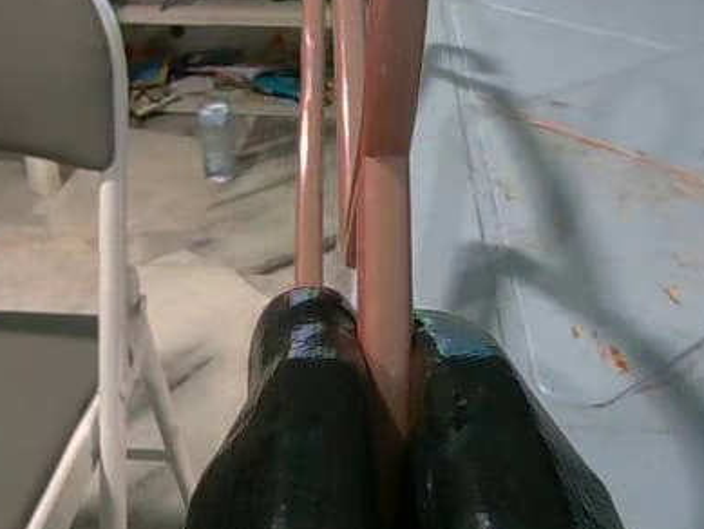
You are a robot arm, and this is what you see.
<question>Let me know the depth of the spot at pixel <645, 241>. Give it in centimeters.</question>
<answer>approximately 19.7 centimeters</answer>
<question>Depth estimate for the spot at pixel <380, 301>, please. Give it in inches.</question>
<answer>approximately 3.3 inches</answer>
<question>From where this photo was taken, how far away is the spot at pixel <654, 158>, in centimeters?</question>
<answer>approximately 24.1 centimeters</answer>
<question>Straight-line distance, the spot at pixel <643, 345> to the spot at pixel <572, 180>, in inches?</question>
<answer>approximately 3.1 inches</answer>
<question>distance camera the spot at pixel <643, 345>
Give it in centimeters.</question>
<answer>approximately 16.0 centimeters</answer>
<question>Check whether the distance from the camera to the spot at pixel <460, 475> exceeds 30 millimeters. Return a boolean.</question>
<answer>true</answer>
